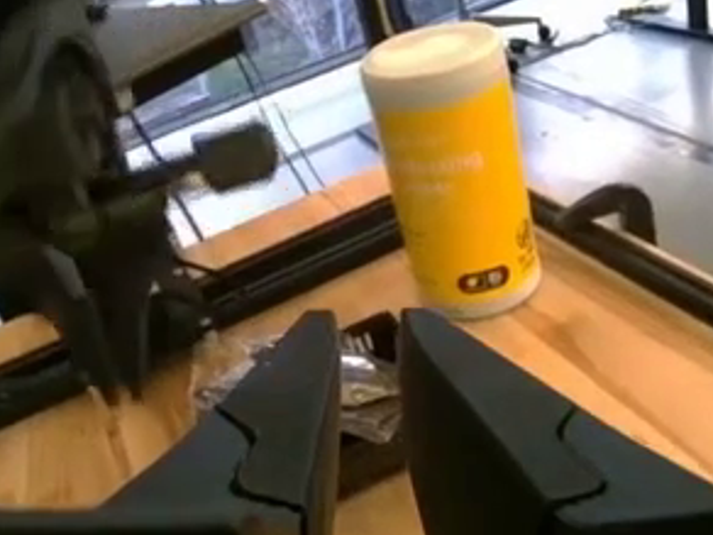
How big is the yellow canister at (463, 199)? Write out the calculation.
Real span ≈ 22.8 cm
Opposite edges: (427, 29), (488, 315)
Span in the image = sqrt((488 - 427)^2 + (315 - 29)^2) = 292 px
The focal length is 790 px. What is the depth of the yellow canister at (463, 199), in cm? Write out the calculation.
Depth = focal length * real span / span in the image = 790 * 22.8 / 292 = 61.7 cm
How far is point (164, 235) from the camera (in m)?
0.34
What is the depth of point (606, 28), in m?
3.53
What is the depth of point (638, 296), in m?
0.60
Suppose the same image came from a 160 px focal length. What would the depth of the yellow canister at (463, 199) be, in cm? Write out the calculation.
Depth = focal length * real span / span in the image = 160 * 22.8 / 292 = 12.5 cm
